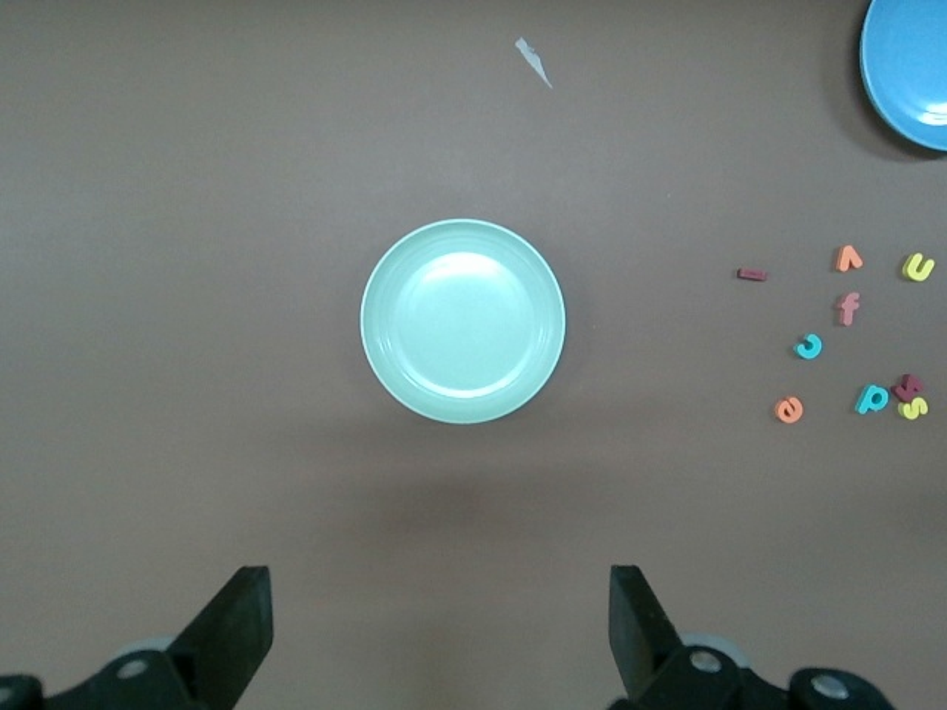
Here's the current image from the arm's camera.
To bring the jaws onto the mint-green plate at column 462, row 303 vertically in the wrist view, the gripper should travel 8.3 cm up.
In this image, the depth of the mint-green plate at column 462, row 303 is roughly 57.1 cm.
